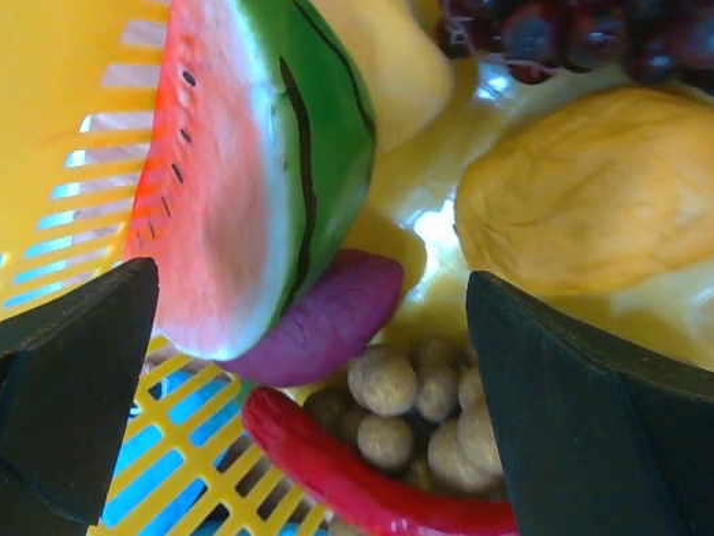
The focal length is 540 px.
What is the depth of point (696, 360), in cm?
19.4
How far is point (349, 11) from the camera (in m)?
0.173
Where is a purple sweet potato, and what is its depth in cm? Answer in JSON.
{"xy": [328, 324], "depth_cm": 21.3}
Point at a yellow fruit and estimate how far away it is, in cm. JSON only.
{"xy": [365, 6], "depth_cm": 17.2}
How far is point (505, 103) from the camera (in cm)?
20.3
